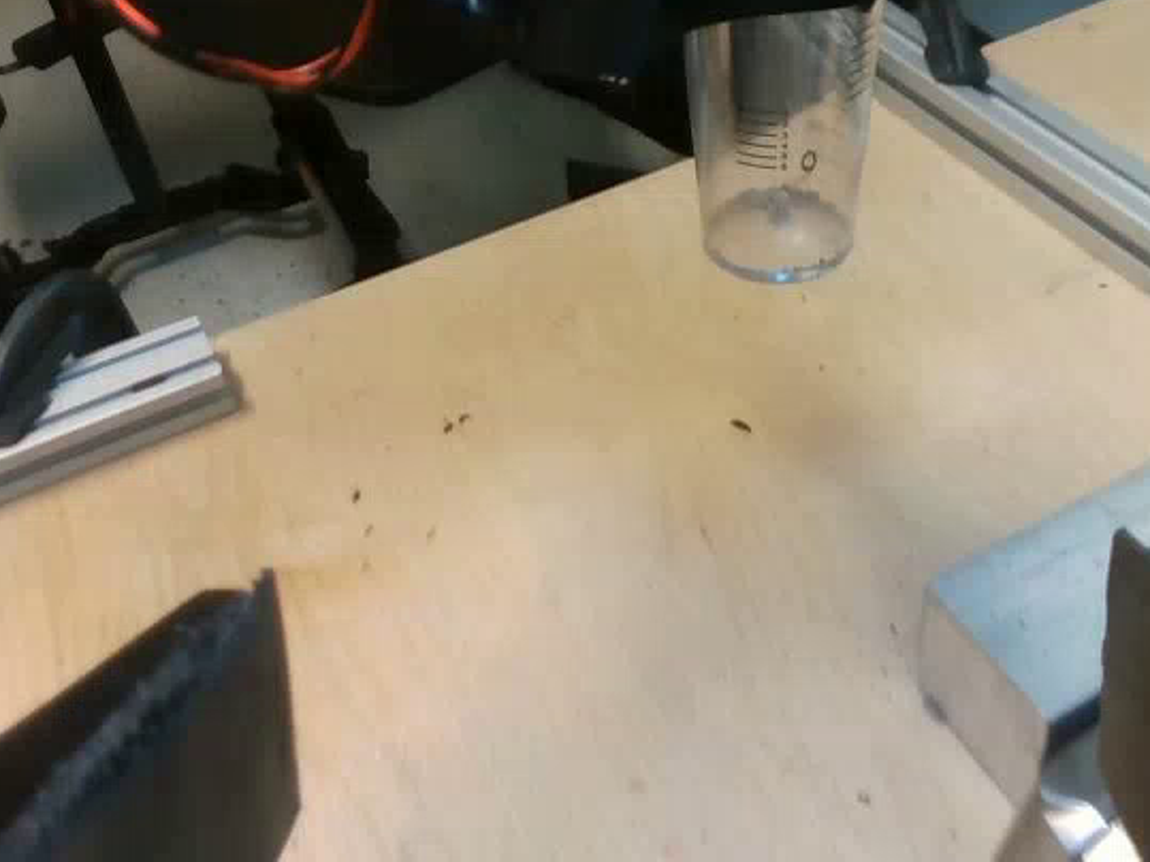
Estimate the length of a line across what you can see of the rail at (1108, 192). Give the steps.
Physical size ≈ 4.0 cm
Edge pixels: (1076, 242), (1132, 156)
Size in pixels = √((1132 − 1076)² + (242 − 156)²) = 103 px
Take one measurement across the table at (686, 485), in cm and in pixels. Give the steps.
Physical size ≈ 36.3 cm
Edge pixels: (69, 485), (1095, 485)
Size in pixels = 1095 − 69 = 1026 px
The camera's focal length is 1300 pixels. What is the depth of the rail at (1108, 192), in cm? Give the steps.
Depth = focal length × physical size ÷ size in pixels = 1300 × 4.0 ÷ 103 = 50.5 cm
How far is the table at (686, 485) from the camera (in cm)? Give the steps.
Depth = focal length × physical size ÷ size in pixels = 1300 × 36.3 ÷ 1026 = 46.0 cm
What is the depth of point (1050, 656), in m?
0.336
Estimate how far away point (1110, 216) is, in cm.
51.5
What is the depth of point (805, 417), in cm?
47.5
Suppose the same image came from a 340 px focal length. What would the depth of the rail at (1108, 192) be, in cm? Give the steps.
Depth = focal length × physical size ÷ size in pixels = 340 × 4.0 ÷ 103 = 13.2 cm
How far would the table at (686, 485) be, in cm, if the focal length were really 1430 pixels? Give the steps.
Depth = focal length × physical size ÷ size in pixels = 1430 × 36.3 ÷ 1026 = 50.6 cm
